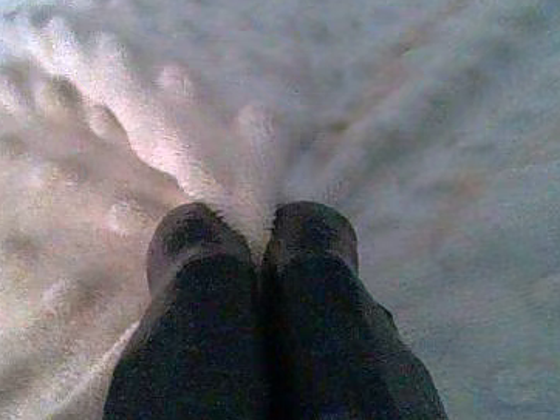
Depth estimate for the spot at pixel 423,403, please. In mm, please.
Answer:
63 millimeters
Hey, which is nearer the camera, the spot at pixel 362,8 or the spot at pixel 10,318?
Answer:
the spot at pixel 10,318
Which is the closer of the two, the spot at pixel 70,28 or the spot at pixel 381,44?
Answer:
the spot at pixel 70,28
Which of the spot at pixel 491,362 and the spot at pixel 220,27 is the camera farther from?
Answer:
the spot at pixel 220,27
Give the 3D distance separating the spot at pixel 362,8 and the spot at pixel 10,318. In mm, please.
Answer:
114 millimeters
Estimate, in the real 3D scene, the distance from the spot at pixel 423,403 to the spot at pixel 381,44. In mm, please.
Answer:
104 millimeters
